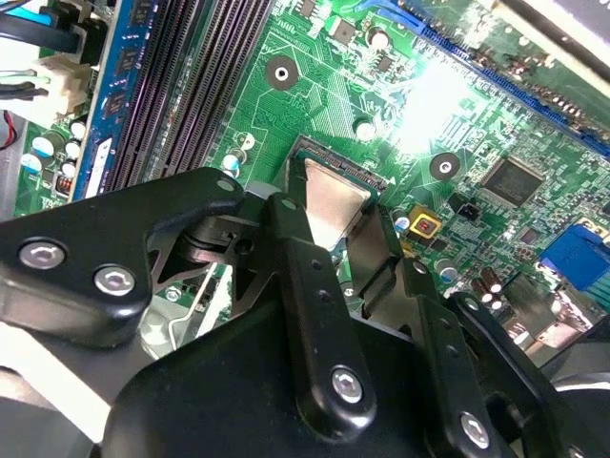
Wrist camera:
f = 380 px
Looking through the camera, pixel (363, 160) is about 0.154 metres away.
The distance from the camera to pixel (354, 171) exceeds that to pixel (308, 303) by 0.077 metres.
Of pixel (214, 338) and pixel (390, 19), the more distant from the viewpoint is pixel (390, 19).
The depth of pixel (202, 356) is 0.063 metres.
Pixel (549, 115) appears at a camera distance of 0.134 metres.
